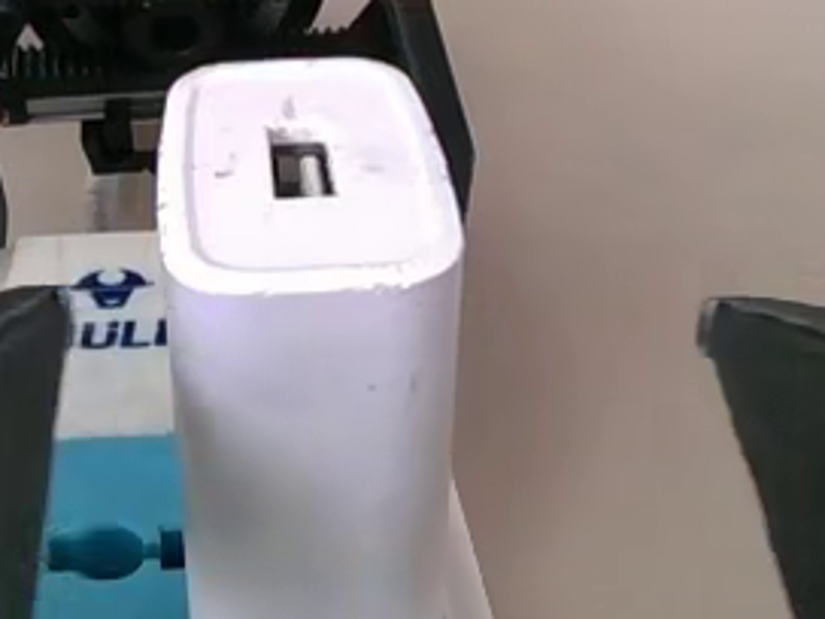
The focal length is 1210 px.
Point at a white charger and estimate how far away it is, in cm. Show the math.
Pixel: (307, 213)
Opposite edges: (174, 382), (453, 382)
Size in the image = 453 − 174 = 279 px
Physical size ≈ 2.4 cm
Depth = focal length × physical size ÷ size in the image = 1210 × 2.4 ÷ 279 = 10.4 cm
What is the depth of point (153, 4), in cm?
19.6
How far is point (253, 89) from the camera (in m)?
0.12
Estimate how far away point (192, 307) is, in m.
0.10
